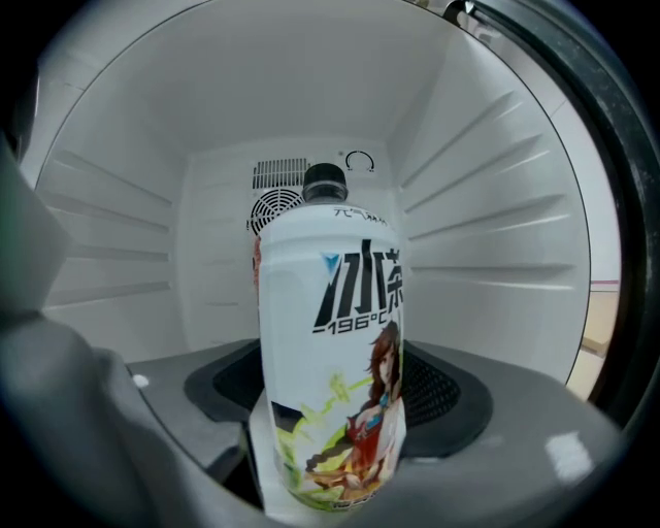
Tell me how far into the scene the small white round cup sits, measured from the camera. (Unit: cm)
Small white round cup not visible
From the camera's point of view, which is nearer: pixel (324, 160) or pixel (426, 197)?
Pixel (426, 197)
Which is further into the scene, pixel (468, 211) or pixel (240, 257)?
Pixel (240, 257)
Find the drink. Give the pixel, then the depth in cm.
(331, 351), 5.3 cm
